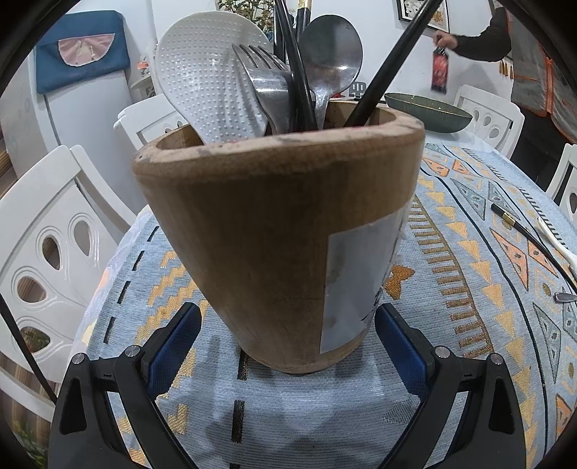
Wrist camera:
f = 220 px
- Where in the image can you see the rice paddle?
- (209,83)
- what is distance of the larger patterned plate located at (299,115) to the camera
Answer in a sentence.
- This photo doesn't show any larger patterned plate.
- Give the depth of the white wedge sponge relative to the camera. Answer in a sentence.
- The camera can't see the white wedge sponge from here.
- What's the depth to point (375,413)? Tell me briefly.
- Somewhere near 0.086 m.
